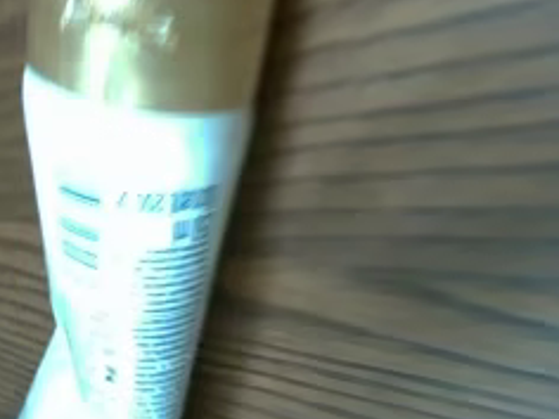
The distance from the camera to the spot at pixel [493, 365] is 16.2 centimetres.
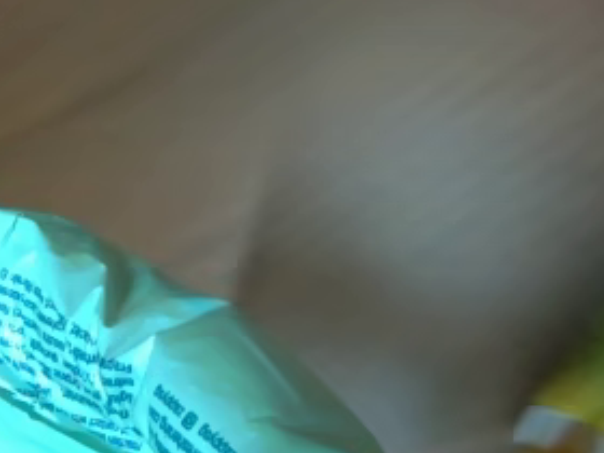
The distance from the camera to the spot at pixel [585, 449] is 23.8 centimetres.
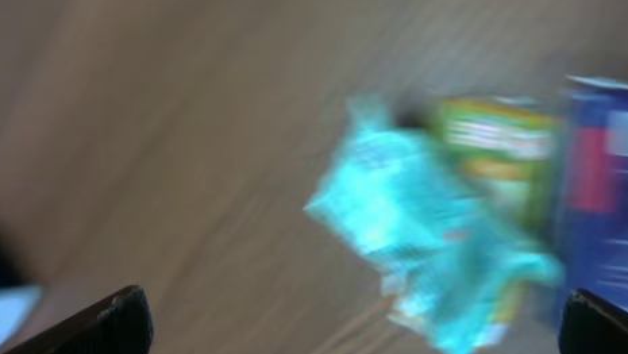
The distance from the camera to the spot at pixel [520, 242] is 22.8 centimetres.
